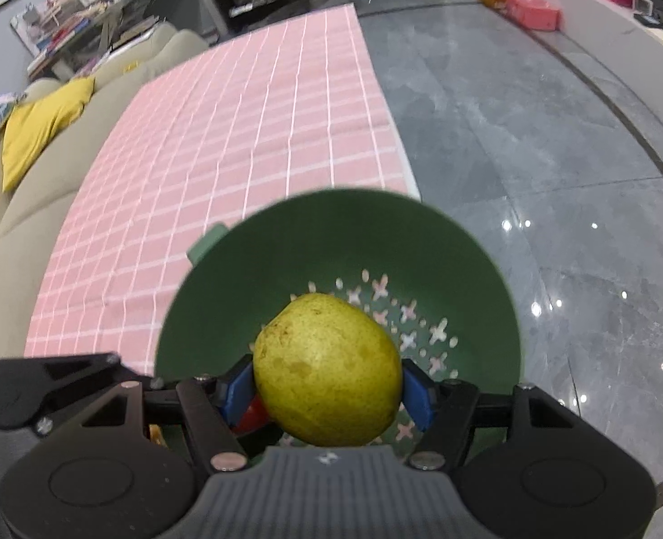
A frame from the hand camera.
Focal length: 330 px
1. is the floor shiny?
yes, it's reflecting lights
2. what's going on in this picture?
a black gripper is holding a round yellow-green fruit over a green colander, next to a pink checked cloth in a room with a shiny grey floor.
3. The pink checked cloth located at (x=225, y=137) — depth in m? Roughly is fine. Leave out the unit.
0.42
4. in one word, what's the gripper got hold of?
fruit
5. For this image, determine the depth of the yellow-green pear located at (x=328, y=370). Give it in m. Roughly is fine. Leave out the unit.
0.10
